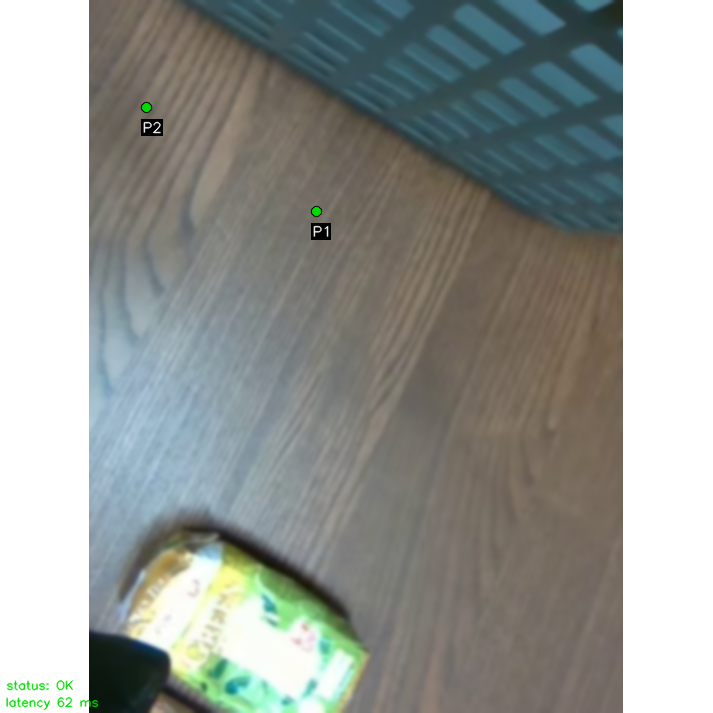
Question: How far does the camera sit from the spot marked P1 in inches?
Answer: 15.5 inches

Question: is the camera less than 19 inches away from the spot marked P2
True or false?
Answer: true

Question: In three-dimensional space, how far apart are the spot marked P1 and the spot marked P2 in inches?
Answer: 4.5 inches

